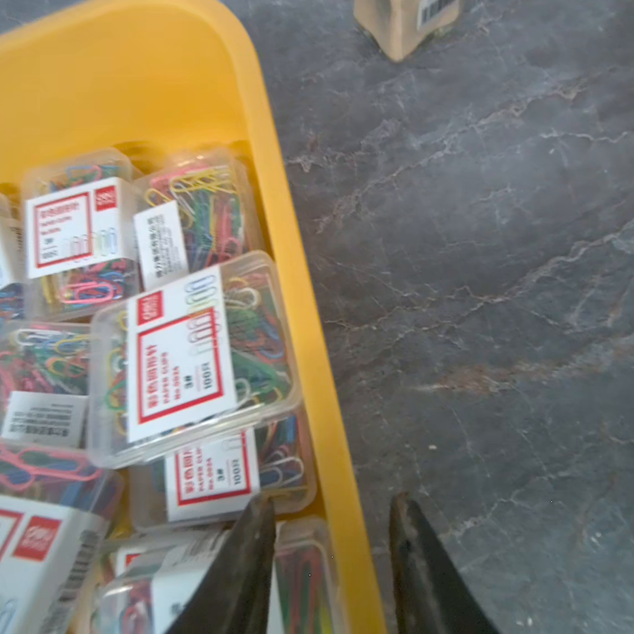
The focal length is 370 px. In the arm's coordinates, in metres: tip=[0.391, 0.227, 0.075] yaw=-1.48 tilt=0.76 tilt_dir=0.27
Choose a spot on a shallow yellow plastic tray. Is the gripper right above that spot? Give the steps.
Shallow yellow plastic tray: pixel (132, 73)
Spot straight below the gripper: (333, 512)
Offset right in the picture: about -0.082 m
Offset up in the picture: about 0.146 m
Picture right, in the arm's axes = (cos(yaw), sin(yaw)) = (cos(-1.48), sin(-1.48)) = (0.091, -0.996)
Picture up, in the arm's axes = (-sin(yaw), cos(yaw)) = (0.996, 0.091)
Move = offset right * picture right + offset up * picture up = -0.082 * (0.091, -0.996) + 0.146 * (0.996, 0.091) = (0.138, 0.095) m
New position = tip + move = (0.391, 0.227) + (0.138, 0.095) = (0.529, 0.322) m
Length of the move = sqrt(0.138^2 + 0.095^2) = 0.168 m
Lined up (within 0.02 m)? 0.168 >= 0.02, so no
